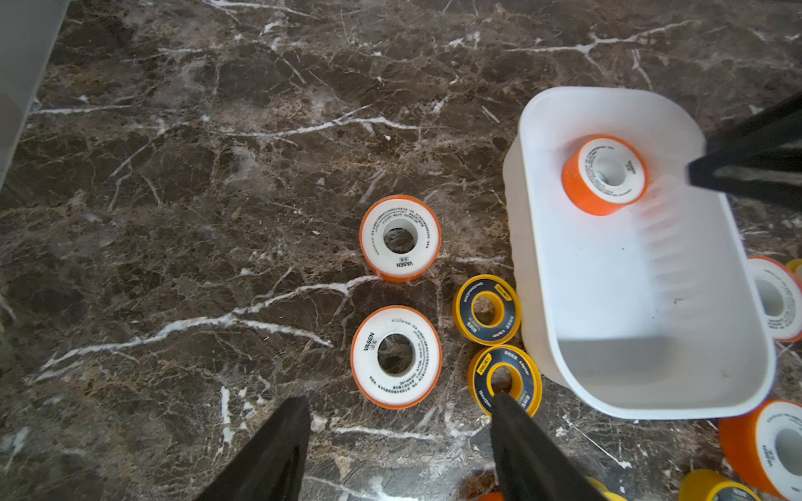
If x-coordinates increased from the right edge toward the left edge, would the boxed spool near 604,174 have a lower x-coordinate than the white-faced orange spool near 395,358?

yes

Which half of the frame is the worse place to drop a tool that must not touch the storage box near 533,268, left or right?

right

In a frame centered on the white-faced orange spool near 395,358 with image x pointing right, is the x coordinate of the boxed spool near 604,174 positive or negative?

positive

Which half of the photo, right or left, would you crop off to get rid of the storage box near 533,268?

right

